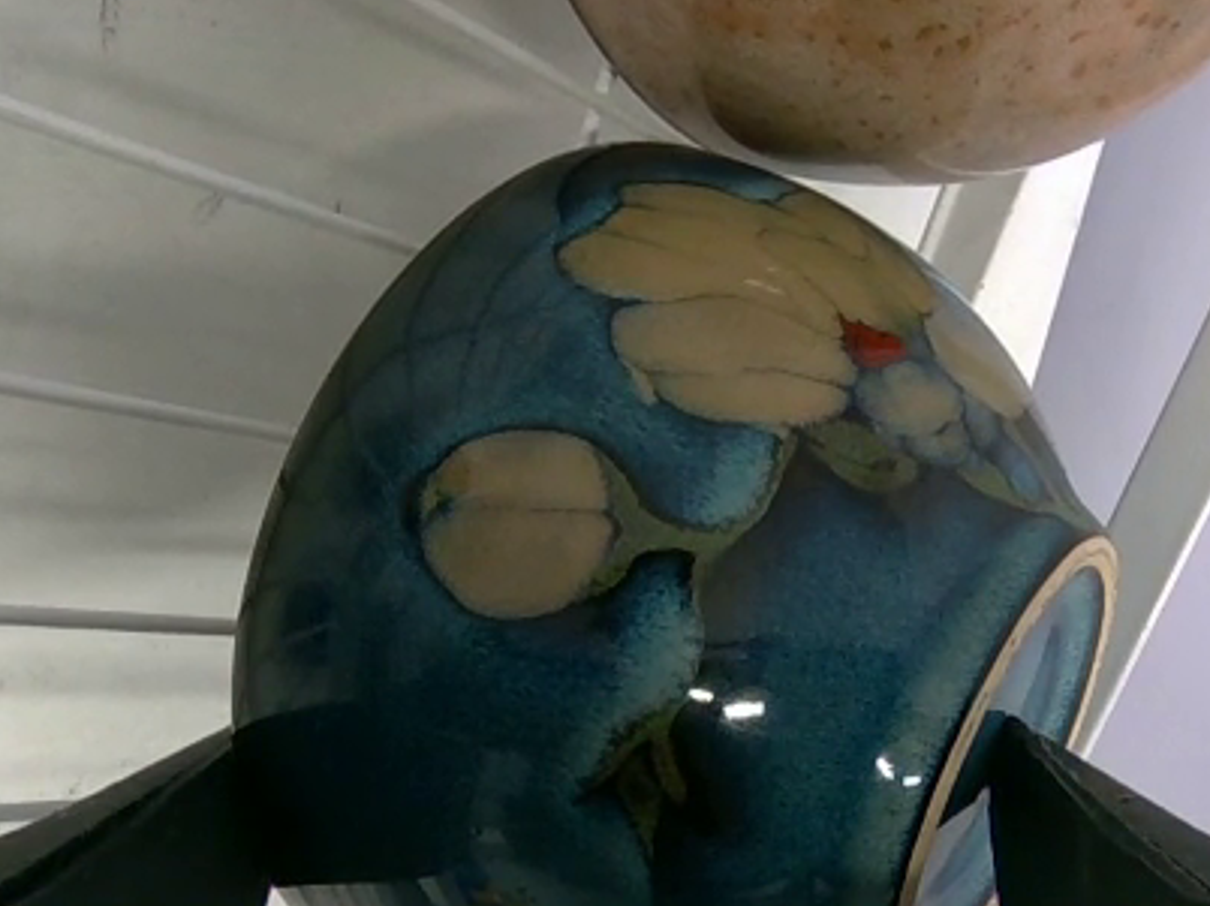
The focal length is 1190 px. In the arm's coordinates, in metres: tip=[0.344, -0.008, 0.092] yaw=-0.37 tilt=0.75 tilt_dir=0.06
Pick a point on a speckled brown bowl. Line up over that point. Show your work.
Speckled brown bowl: pixel (832, 34)
Going straight down, the gripper lands at: (628, 754)
Gap right in the image ≈ 0.037 m
Gap up in the image ≈ 0.079 m
Image right, in the arm's axes = (cos(yaw), sin(yaw)) = (cos(-0.37), sin(-0.37)) = (0.932, -0.362)
Image up, in the arm's axes = (-sin(yaw), cos(yaw)) = (0.362, 0.932)
Move = gap right × image right + gap up × image up = 0.037 × (0.932, -0.362) + 0.079 × (0.362, 0.932) = (0.063, 0.060) m
Goal = tip + move = (0.344, -0.008) + (0.063, 0.060) = (0.407, 0.052) m
Distance to move = √(0.063² + 0.060²) = 0.087 m
Lined up already (within 0.02 m)? 0.087 ≥ 0.02, so no
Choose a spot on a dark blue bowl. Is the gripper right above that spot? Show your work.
Dark blue bowl: pixel (678, 537)
Going straight down, the gripper lands at: (628, 754)
Gap right in the image ≈ -0.008 m, after correcting for the viewing angle (in raw pixels, the point is right of the landing spot)
Gap up in the image ≈ 0.043 m
Image right, in the arm's axes = (cos(yaw), sin(yaw)) = (cos(-0.37), sin(-0.37)) = (0.932, -0.362)
Image up, in the arm's axes = (-sin(yaw), cos(yaw)) = (0.362, 0.932)
Move = gap right × image right + gap up × image up = -0.008 × (0.932, -0.362) + 0.043 × (0.362, 0.932) = (0.008, 0.043) m
Goal = tip + move = (0.344, -0.008) + (0.008, 0.043) = (0.352, 0.035) m
Distance to move = √(0.008² + 0.043²) = 0.044 m
Lined up (within 0.02 m)? 0.044 ≥ 0.02, so no
